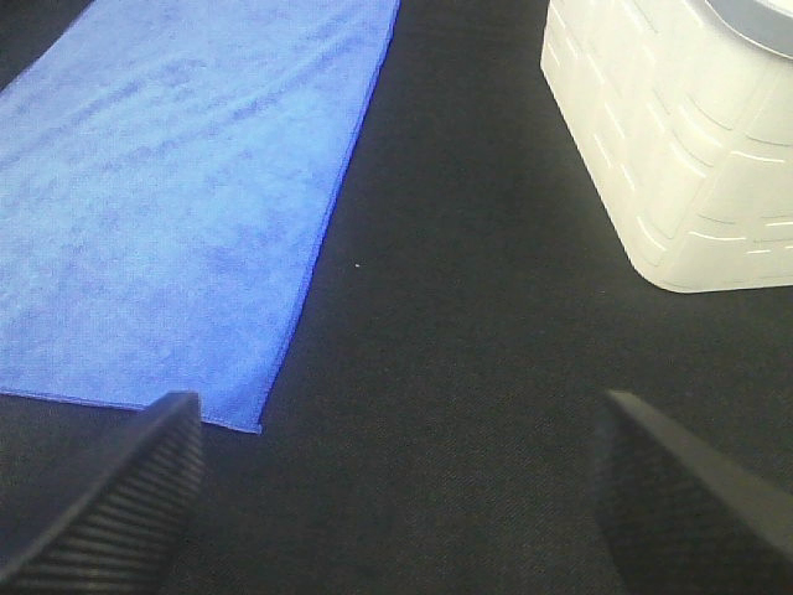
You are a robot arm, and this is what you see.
For the white crate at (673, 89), what's the left/right correction for the gripper? Roughly is fine. Answer: Right by 17 centimetres
What's the approach distance from the fingertips to the white crate? Roughly is fine. Answer: 28 centimetres
Is it an upward or downward move in the gripper's image to point at the white crate? Answer: Up
